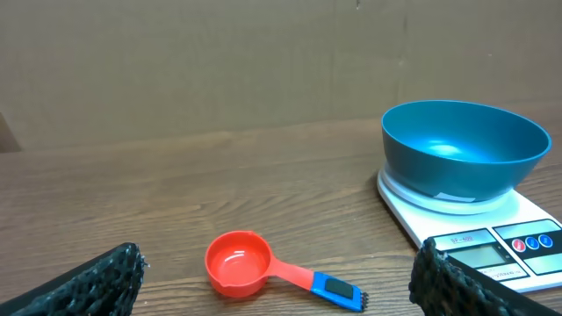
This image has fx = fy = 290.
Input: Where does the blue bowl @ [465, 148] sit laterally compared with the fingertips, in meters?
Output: Right: 0.249 meters.
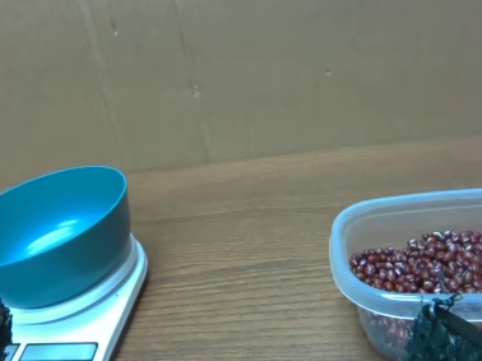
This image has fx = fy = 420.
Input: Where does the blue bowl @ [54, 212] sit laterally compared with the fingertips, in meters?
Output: Left: 0.177 meters.
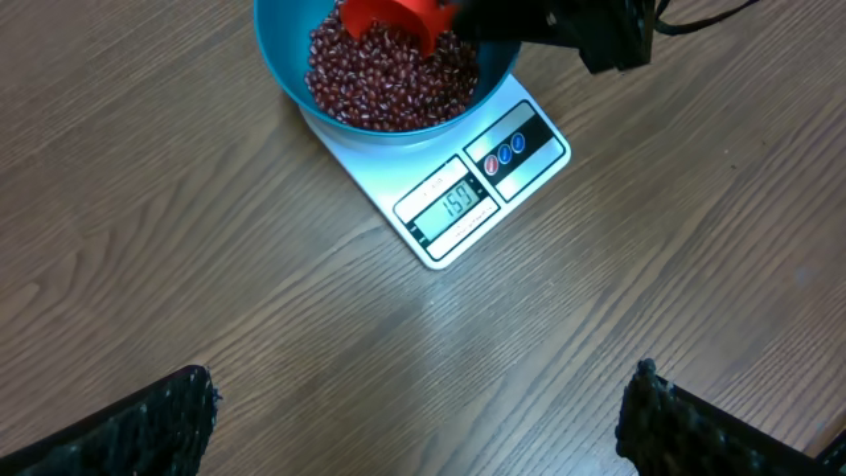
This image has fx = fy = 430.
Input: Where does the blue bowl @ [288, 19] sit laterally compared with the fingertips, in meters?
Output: Left: 0.093 meters.
